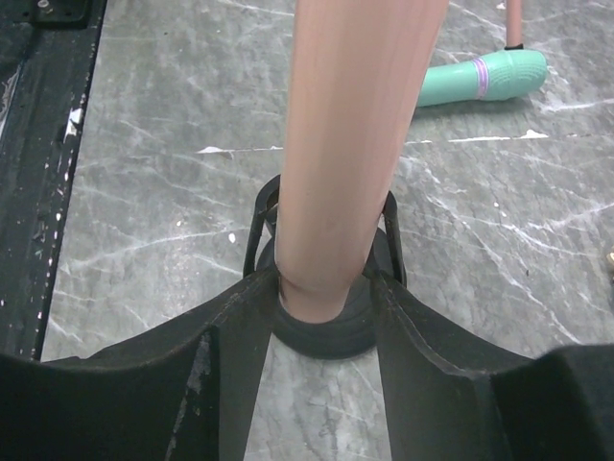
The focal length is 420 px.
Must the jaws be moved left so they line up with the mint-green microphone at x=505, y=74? no
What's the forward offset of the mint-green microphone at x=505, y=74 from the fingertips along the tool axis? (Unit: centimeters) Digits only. 26.7
